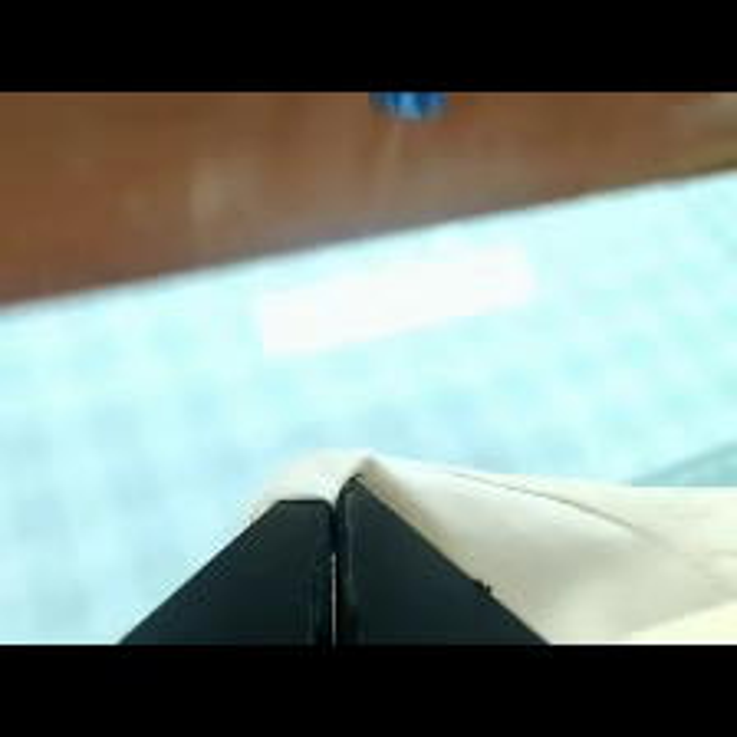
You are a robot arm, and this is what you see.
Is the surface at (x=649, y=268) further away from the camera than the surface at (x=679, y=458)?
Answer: Yes.
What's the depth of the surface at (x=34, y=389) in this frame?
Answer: 27.1 in.
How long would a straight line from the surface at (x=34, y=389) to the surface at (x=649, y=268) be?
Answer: 27.1 in.
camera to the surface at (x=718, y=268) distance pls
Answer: 37.3 in.
